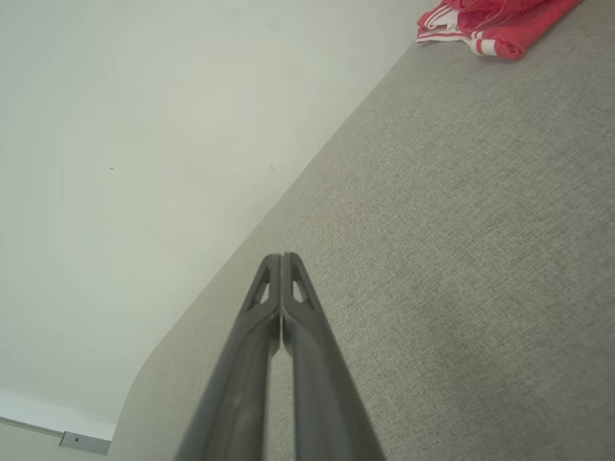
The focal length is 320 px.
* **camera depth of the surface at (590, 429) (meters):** 0.108
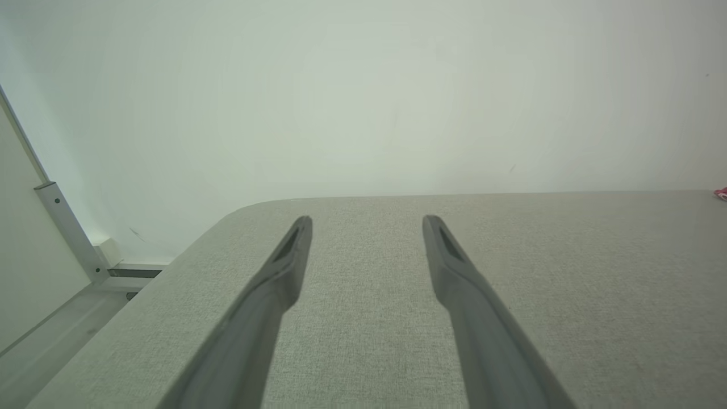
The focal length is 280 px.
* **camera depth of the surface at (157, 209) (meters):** 0.793
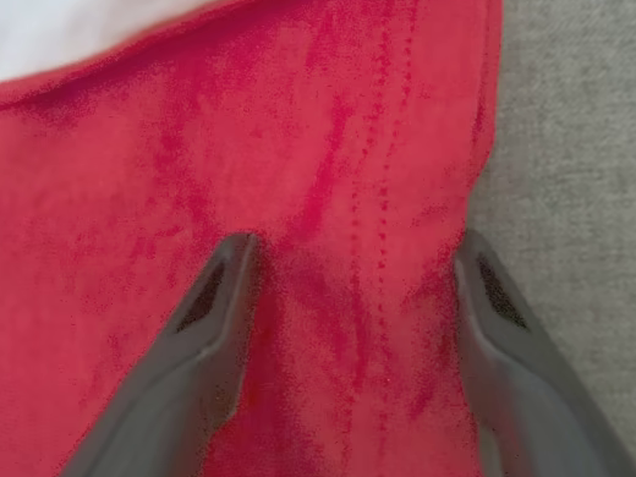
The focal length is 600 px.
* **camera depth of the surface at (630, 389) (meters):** 0.087
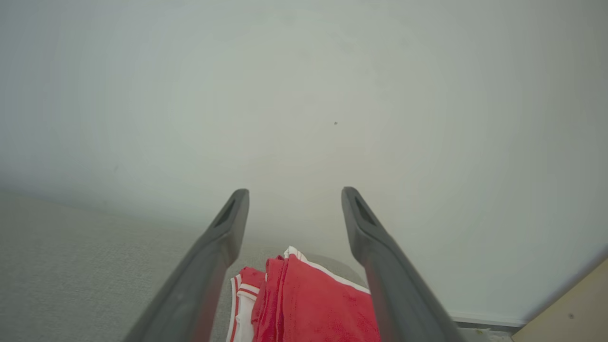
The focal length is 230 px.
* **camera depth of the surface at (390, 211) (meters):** 0.510
